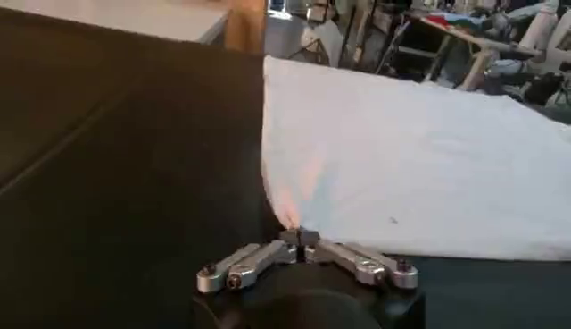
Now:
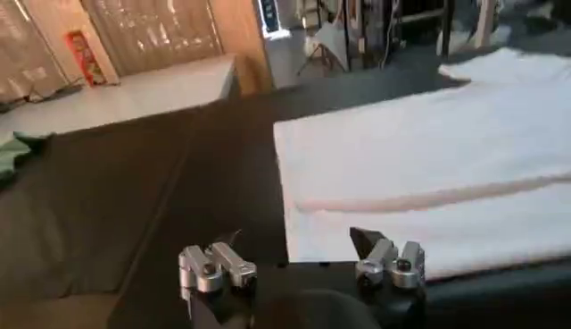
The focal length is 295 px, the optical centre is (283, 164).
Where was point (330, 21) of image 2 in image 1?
[334, 20]
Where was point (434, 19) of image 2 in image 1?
[427, 59]
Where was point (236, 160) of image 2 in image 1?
[194, 113]
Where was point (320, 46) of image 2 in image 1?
[317, 41]
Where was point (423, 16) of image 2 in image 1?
[418, 53]
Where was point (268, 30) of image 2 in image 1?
[272, 7]
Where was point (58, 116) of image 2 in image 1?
out of view
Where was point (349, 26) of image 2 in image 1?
[350, 35]
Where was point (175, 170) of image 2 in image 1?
[111, 97]
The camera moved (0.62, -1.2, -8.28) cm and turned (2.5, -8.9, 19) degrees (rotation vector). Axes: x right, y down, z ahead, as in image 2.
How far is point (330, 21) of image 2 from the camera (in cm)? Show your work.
Match in image 1: (334, 20)
Lens distortion: small
Corrected for the turn = (334, 20) rotated by (-2.5, 8.9, -19) degrees = (332, 16)
Parallax in y = 16 - 21 = -5 px, too small to triangulate
Estimated depth ~ 371.1 cm
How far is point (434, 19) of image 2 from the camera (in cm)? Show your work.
Match in image 1: (427, 59)
Lens distortion: small
Corrected for the turn = (427, 59) rotated by (-2.5, 8.9, -19) degrees = (440, 14)
Parallax in x = 440 - 434 = 6 px, too small to triangulate
Estimated depth ~ 361.8 cm
